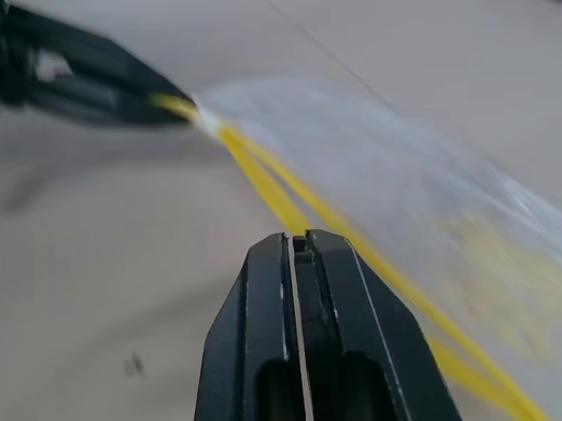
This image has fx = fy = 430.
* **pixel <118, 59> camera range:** 18 cm
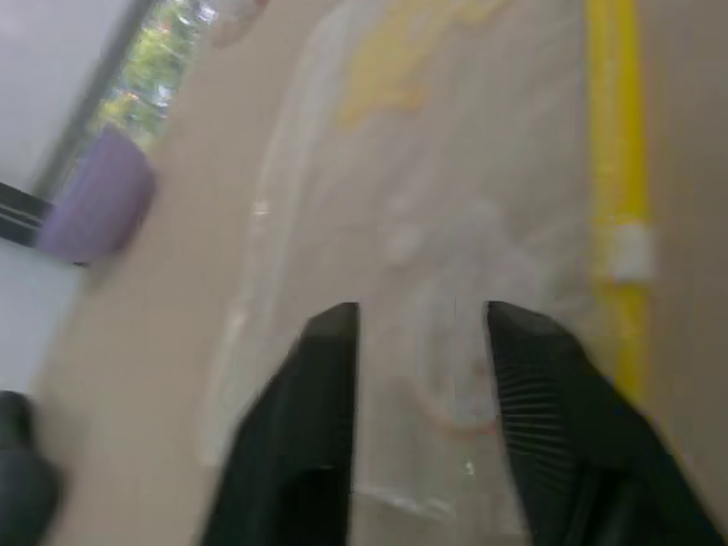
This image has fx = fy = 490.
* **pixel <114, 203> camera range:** 40 cm
